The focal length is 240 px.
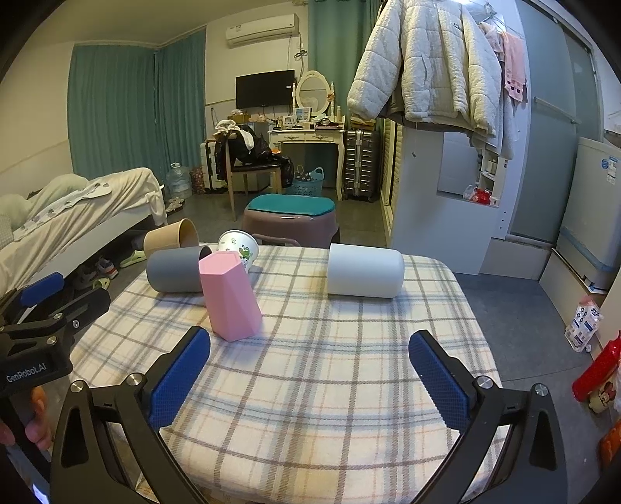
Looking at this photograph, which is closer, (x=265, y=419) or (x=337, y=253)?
(x=265, y=419)

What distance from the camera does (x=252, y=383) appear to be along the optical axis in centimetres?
22.2

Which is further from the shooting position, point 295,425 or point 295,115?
point 295,115

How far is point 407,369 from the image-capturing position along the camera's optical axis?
230 millimetres

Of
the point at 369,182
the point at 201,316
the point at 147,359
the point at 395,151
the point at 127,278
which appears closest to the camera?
the point at 147,359

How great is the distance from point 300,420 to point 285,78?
2932 mm

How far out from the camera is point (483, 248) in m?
1.13

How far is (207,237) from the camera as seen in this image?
166.9cm

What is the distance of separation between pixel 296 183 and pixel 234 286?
1744 mm

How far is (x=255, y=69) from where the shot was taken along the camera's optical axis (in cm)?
211.5

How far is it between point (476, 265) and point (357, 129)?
63.29 inches

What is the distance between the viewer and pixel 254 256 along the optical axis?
386 millimetres

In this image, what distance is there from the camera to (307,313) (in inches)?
12.35

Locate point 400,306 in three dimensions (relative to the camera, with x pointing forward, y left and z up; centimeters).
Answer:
(31.9, -12.8, -6.5)

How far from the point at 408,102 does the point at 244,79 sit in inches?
95.96

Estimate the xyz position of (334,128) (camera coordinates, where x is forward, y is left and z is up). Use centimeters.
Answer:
(200.8, -22.2, 124.5)

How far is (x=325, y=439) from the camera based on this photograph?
6.68 inches
